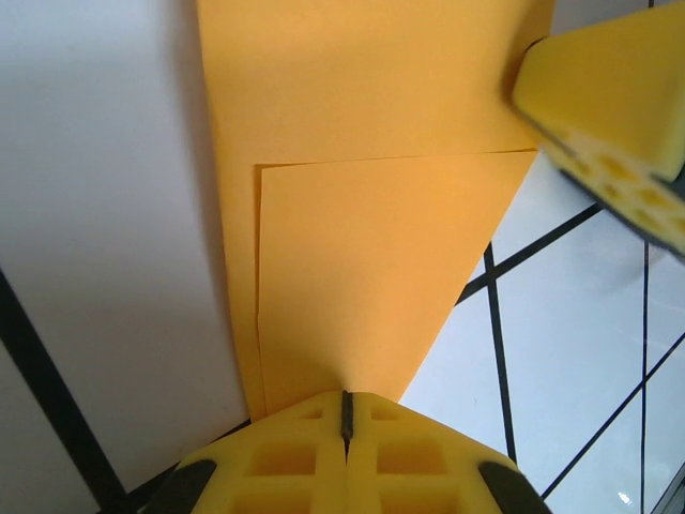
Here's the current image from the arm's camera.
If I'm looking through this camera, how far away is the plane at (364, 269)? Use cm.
~9.0 cm
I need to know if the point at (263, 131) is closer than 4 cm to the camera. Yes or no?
no
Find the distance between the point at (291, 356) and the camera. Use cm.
~8.5 cm
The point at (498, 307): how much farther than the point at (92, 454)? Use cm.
~5.6 cm
